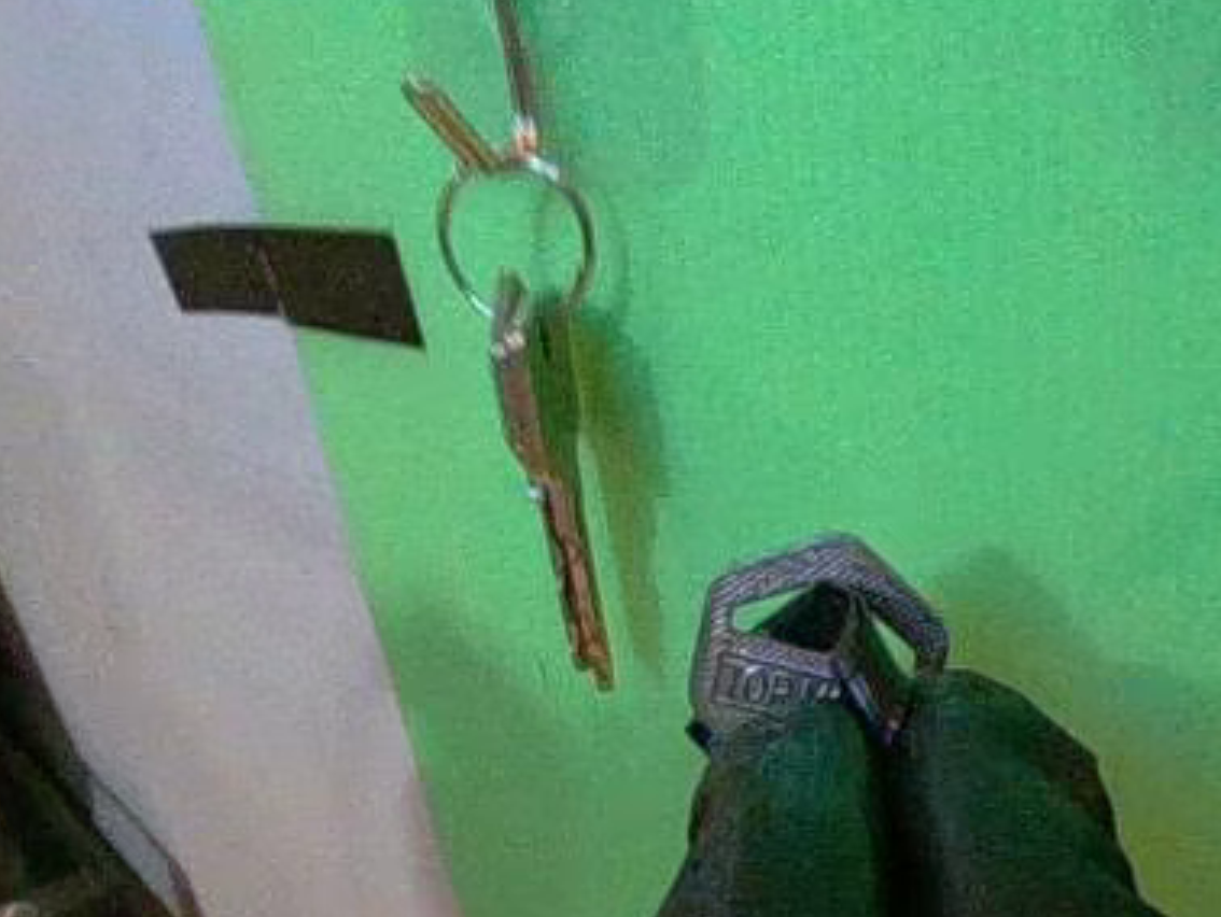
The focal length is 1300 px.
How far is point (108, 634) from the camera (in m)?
0.465
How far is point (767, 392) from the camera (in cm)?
13.2
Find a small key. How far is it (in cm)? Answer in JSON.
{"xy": [528, 327], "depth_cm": 13.8}
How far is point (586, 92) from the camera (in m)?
0.136
